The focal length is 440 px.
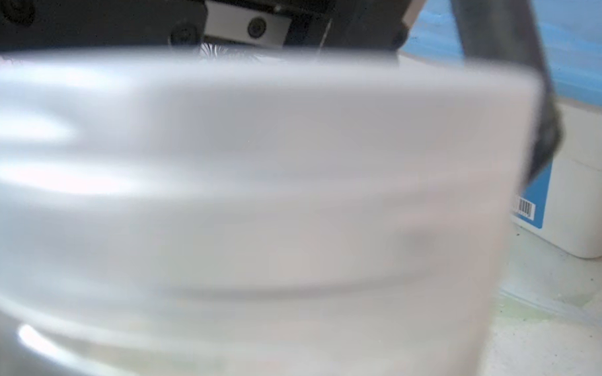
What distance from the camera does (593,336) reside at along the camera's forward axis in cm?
40.1

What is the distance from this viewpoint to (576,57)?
388mm

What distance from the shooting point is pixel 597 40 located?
15.74 inches

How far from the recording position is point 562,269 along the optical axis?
1.509 ft

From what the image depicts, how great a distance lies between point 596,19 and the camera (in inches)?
16.81

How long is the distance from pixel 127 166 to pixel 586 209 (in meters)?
0.48

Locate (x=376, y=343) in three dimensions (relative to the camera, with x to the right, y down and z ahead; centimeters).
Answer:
(1.1, 2.3, 6.9)

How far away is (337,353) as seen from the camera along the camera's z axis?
0.06 m

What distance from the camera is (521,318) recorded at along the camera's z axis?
0.43 meters

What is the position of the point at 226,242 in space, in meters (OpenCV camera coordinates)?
(-0.008, 0.005, 0.046)

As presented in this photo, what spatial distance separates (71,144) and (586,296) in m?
0.48

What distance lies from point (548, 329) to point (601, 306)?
1.91 inches

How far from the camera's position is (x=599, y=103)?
0.37 metres

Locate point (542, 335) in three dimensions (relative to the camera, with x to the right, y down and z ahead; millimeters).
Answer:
(202, 122, 409)

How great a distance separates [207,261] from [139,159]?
0.01 m

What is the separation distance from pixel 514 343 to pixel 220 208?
0.43m

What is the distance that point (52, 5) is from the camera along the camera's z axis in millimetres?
105

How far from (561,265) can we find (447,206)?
463mm
